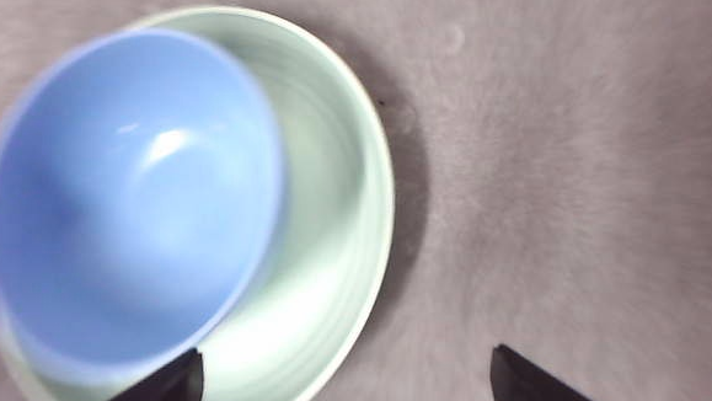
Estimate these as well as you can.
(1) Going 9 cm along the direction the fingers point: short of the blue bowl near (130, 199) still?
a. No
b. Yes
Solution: b
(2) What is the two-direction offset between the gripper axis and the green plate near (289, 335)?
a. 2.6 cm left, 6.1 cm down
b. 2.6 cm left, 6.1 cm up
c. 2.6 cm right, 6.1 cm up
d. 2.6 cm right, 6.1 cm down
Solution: a
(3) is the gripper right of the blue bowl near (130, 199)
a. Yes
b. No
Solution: a
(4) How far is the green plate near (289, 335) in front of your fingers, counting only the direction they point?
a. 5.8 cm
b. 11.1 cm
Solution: b
